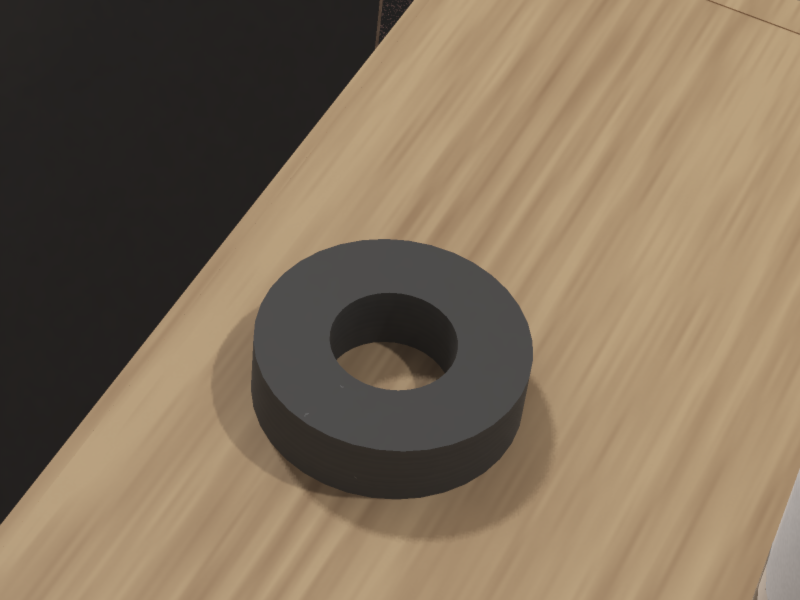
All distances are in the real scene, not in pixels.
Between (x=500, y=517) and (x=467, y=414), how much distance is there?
27 millimetres

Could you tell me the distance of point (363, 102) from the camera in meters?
0.62

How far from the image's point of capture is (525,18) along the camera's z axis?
2.142 feet

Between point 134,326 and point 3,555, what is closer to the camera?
point 3,555

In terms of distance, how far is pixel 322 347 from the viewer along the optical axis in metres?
0.53

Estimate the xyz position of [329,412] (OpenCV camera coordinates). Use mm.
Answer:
(-17, 27, 520)

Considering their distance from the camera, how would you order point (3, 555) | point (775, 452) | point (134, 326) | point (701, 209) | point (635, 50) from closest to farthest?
point (3, 555)
point (775, 452)
point (701, 209)
point (635, 50)
point (134, 326)

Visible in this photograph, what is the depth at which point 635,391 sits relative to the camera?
0.56 m

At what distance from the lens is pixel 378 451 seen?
1.685 feet

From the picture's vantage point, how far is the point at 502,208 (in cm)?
59.8

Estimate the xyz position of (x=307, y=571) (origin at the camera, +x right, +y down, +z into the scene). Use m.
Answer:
(-0.022, 0.064, 0.511)

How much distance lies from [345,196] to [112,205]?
25.86 inches

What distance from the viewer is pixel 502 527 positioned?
52.5 centimetres

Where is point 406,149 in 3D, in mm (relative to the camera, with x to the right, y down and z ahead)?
(2, -42, 610)

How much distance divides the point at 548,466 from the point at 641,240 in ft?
0.28

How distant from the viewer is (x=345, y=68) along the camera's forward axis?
1.63m

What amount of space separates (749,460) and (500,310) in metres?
0.07

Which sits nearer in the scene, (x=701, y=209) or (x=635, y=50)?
(x=701, y=209)

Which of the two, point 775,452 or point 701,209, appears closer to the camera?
point 775,452

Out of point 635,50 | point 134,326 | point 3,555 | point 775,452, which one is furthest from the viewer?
point 134,326

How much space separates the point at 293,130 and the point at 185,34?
29.8cm

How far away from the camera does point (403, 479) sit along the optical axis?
0.52 meters
